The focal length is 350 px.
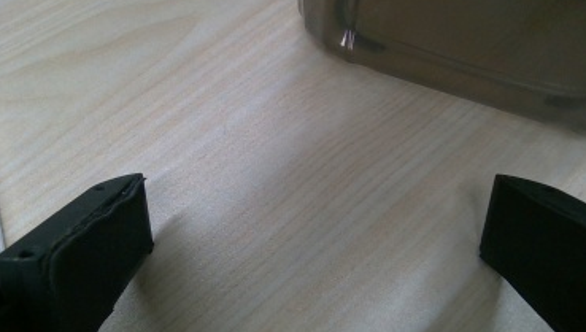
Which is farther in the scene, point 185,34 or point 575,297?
point 185,34

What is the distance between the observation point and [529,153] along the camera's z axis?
0.378ft

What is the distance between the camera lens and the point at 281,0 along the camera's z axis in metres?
0.145

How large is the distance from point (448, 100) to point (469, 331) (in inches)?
2.95

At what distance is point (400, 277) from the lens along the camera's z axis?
0.098m

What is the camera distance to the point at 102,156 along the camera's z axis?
4.44 inches

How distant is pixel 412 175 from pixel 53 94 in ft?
0.426

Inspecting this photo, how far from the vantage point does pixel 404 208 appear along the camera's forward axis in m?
0.106

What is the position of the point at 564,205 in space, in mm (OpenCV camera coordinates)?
(55, 8, 71)

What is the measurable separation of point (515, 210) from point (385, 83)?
0.213ft

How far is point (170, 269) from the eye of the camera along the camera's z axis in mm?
98

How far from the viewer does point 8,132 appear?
116 mm

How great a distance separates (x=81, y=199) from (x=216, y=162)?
46mm

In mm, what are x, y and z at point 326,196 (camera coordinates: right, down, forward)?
(10, 9, 108)

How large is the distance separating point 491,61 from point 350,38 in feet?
0.177

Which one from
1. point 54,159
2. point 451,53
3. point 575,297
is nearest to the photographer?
point 575,297

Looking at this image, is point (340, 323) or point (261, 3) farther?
point (261, 3)

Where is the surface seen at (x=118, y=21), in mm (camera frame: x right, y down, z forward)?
(-72, -59, 139)

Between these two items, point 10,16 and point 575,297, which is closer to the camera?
point 575,297

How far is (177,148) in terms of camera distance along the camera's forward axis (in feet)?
0.375

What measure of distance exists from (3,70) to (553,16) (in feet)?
0.713

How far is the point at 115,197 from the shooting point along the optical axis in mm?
74

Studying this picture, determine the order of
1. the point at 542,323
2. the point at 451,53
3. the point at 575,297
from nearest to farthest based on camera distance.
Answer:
the point at 575,297, the point at 542,323, the point at 451,53
